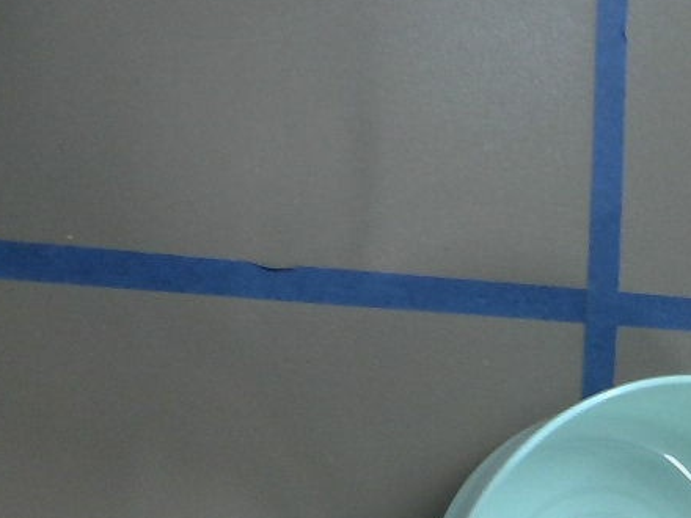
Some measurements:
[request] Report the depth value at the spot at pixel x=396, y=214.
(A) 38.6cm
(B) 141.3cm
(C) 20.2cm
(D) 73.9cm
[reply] C
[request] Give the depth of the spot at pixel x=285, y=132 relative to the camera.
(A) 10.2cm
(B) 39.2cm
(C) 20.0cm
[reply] C
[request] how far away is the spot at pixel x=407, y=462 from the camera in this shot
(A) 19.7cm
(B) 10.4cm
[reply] A
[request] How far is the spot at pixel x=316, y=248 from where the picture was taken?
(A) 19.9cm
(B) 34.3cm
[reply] A
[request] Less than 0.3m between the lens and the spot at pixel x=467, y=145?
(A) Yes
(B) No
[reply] A
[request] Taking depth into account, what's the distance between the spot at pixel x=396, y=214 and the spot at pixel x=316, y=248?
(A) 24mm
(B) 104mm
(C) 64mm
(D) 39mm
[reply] A
